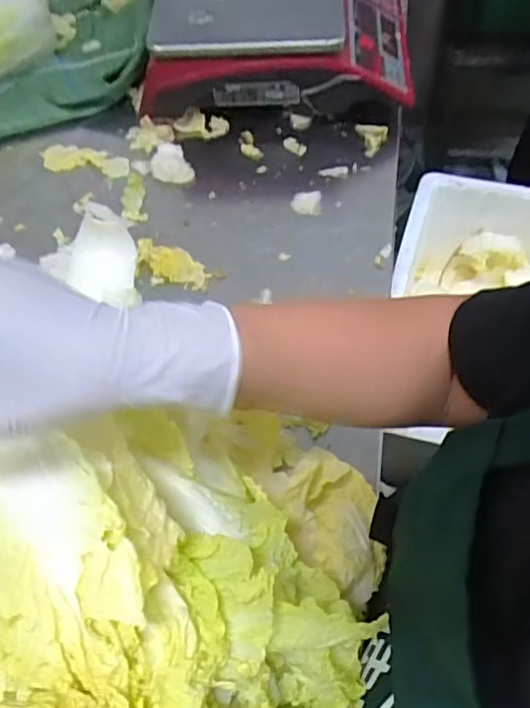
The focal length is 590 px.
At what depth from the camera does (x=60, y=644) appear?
29.5 centimetres

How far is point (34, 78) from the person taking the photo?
0.851 meters

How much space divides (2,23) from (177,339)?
2.418ft

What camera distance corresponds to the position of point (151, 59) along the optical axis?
74.6 cm

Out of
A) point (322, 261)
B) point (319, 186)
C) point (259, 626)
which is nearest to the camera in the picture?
point (259, 626)

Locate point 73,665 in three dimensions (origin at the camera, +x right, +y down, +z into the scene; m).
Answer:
(-0.100, 0.162, 0.295)

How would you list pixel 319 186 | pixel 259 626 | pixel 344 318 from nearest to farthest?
pixel 259 626 < pixel 344 318 < pixel 319 186

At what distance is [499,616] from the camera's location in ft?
0.739

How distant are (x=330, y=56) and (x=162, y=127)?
0.718ft

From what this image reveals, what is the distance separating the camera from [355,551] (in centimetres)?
41.2

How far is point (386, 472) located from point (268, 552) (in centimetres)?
29.5

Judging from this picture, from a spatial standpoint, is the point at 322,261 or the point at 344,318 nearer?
the point at 344,318

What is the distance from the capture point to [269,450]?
490mm

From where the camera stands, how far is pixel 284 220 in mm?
699

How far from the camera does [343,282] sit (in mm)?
642

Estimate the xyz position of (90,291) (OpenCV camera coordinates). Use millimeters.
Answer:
(-129, -44, 462)

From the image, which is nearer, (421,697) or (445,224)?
(421,697)

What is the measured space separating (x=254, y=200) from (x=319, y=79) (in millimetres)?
159

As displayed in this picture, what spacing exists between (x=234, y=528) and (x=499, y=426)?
0.592 feet

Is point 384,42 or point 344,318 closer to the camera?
point 344,318

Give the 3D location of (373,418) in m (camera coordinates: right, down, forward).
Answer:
(0.067, 0.040, 0.361)

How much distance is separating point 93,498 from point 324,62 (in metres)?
0.593

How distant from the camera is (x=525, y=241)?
2.836 feet
